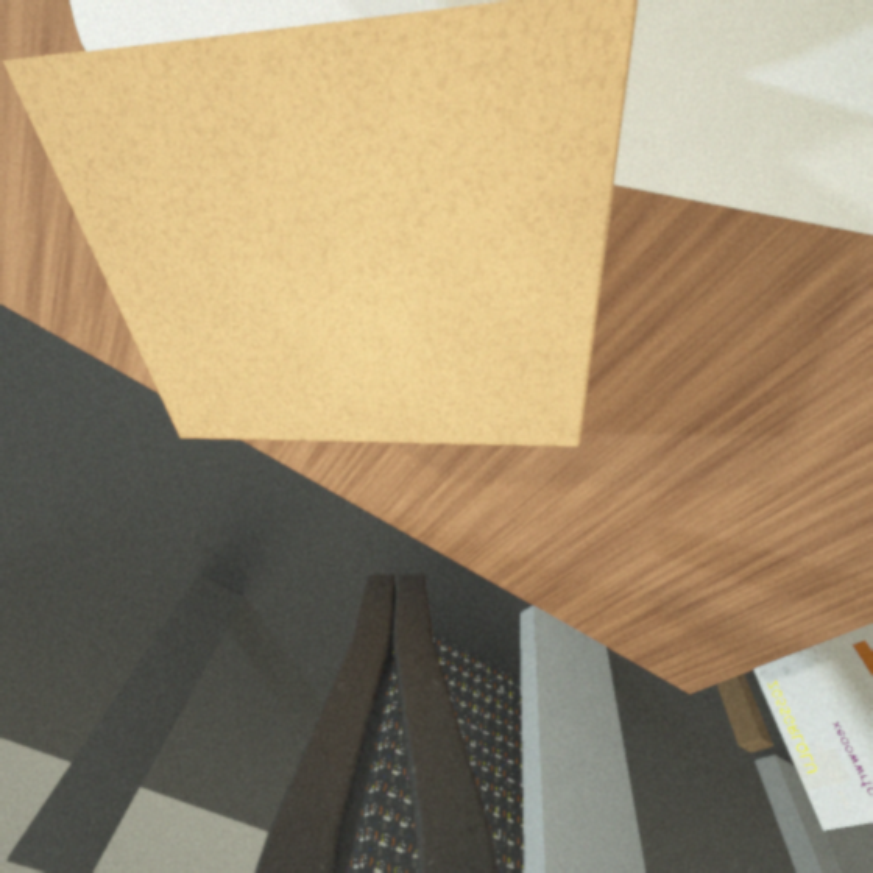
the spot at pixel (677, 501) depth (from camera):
202 millimetres
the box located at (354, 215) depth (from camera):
99 millimetres
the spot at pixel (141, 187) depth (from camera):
102 millimetres
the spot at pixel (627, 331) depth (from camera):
162 millimetres
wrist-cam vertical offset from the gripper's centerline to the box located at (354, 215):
up 107 millimetres
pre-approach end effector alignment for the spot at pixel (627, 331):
right 81 millimetres, then up 68 millimetres
